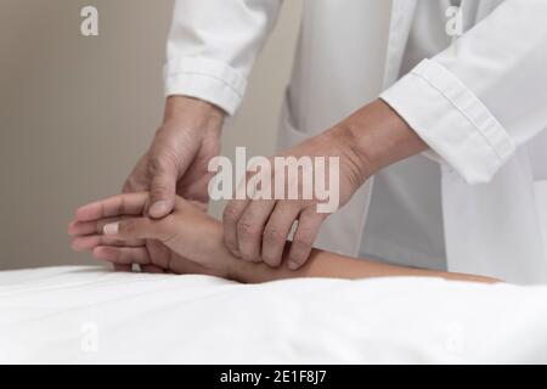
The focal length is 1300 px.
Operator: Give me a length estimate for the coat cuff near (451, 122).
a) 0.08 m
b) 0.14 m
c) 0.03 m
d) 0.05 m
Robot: b
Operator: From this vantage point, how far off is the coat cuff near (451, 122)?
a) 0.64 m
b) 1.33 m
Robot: b
